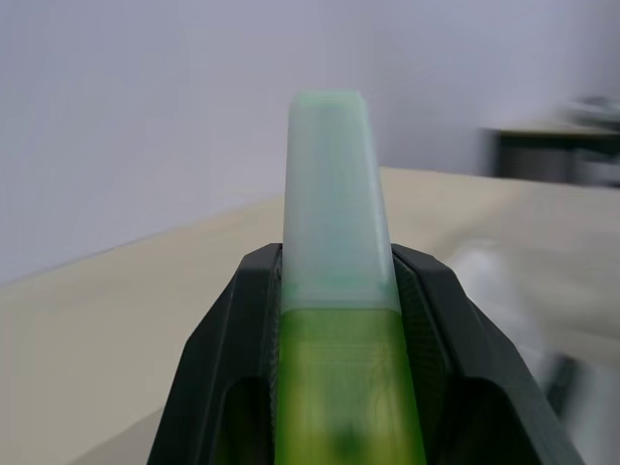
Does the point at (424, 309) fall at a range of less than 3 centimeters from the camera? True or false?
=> false
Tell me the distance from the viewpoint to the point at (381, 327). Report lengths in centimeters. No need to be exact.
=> Depth: 8 centimeters.
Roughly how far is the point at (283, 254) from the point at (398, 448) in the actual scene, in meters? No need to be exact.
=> roughly 0.04 meters
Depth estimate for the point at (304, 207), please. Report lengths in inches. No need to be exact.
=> Its depth is about 4 inches.
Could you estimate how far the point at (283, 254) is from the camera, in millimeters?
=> That's 90 millimeters.
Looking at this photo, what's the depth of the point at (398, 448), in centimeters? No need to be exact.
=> Looks like 6 centimeters.
